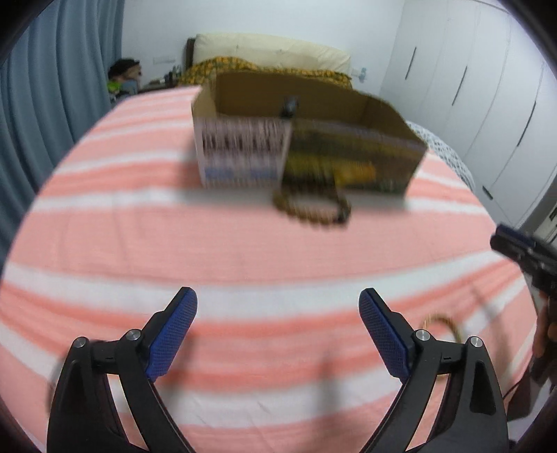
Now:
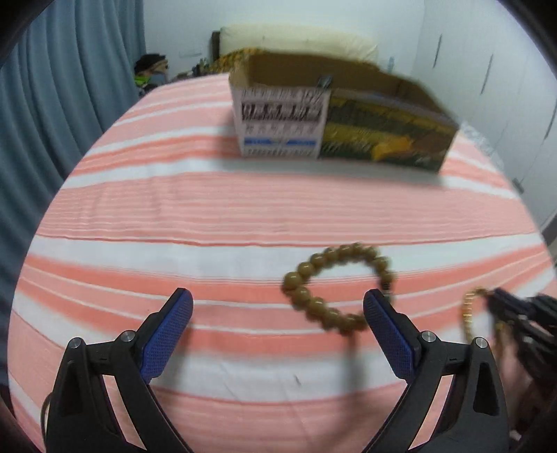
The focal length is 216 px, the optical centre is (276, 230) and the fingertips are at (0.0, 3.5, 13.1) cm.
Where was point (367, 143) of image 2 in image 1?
[329, 171]
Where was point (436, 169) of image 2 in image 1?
[400, 192]
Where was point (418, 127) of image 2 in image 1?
[383, 154]
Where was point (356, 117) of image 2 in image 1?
[319, 146]
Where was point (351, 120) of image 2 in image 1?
[314, 149]
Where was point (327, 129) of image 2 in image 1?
[289, 158]
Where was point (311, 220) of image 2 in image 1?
[268, 254]
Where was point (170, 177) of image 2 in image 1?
[133, 207]
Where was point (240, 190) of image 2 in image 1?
[199, 224]
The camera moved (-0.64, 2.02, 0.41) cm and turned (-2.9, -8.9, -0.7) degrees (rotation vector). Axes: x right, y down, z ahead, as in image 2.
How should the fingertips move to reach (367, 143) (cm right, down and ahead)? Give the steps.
Same point in image 1: (329, 171)
Lens distortion: too large to triangulate
Depth: about 20.7 cm
Right of the camera: about 9.9 cm
Down from the camera: about -9.6 cm
Offset = (right, down, depth) - fingertips = (9.9, -9.6, 20.7) - (0.0, 3.5, 13.1) = (9.9, -13.1, 7.6) cm
Would the fingertips close on that exact spot? no
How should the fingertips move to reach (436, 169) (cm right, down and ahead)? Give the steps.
Same point in image 1: (400, 192)
Lens distortion: too large to triangulate
Depth: about 22.7 cm
Right of the camera: about 21.9 cm
Down from the camera: about -8.3 cm
Offset = (right, down, depth) - fingertips = (21.9, -8.3, 22.7) - (0.0, 3.5, 13.1) = (21.9, -11.8, 9.6) cm
Would the fingertips close on that exact spot? no
